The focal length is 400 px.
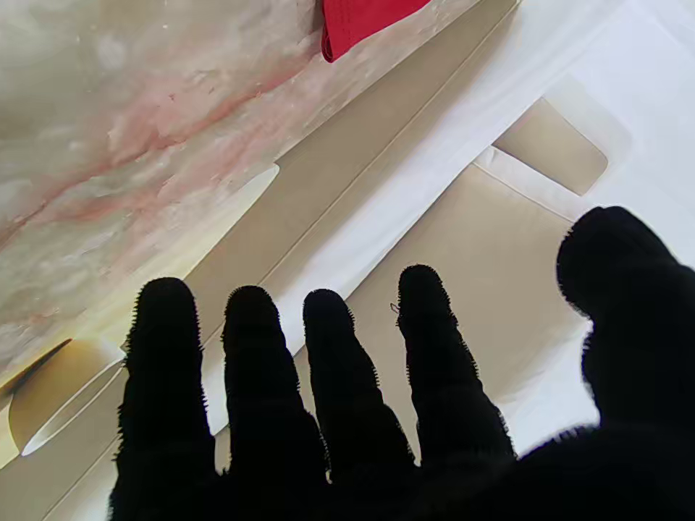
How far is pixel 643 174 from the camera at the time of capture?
47.4 centimetres

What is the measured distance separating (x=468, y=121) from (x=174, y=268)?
364 millimetres

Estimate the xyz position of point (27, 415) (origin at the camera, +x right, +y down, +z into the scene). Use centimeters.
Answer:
(-31.1, 15.1, 38.9)

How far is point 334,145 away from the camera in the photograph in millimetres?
436

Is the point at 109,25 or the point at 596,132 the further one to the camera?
the point at 596,132

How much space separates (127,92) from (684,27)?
0.675 m

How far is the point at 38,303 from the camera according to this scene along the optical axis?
1.077 feet

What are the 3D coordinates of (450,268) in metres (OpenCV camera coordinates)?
(0.114, 0.009, 0.432)

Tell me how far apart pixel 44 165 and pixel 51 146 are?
0.045 ft

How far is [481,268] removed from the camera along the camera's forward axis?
43.3cm

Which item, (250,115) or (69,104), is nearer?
(69,104)

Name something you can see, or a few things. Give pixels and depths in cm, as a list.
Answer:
- shirt [361,22]: 29.6 cm

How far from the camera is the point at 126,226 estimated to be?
1.066 ft

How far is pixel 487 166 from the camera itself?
45.8cm

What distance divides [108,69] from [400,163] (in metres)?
0.304

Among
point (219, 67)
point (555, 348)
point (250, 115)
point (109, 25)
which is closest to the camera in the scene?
point (109, 25)

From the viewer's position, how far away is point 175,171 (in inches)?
12.01

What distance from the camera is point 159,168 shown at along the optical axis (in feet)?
0.939
